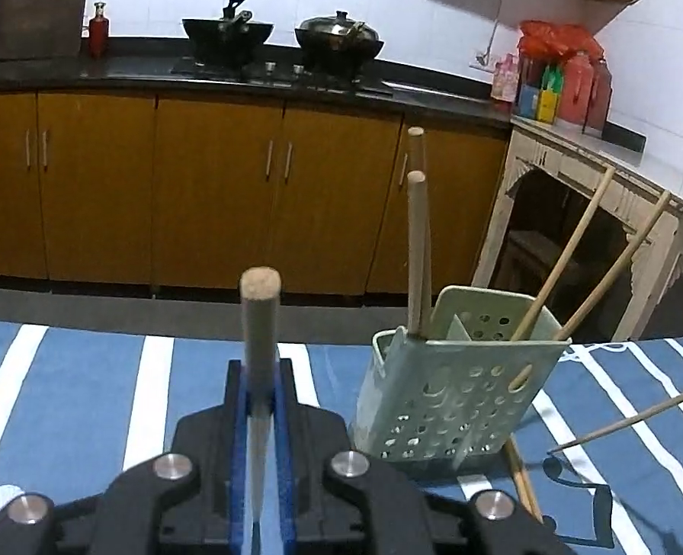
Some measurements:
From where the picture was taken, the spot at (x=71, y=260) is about 142 centimetres away.
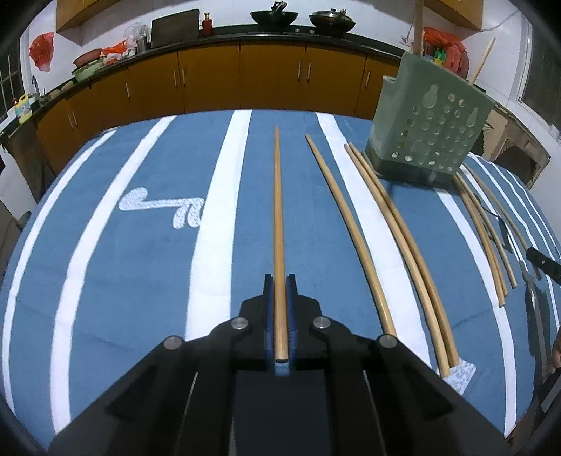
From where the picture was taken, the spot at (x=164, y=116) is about 120 centimetres away.
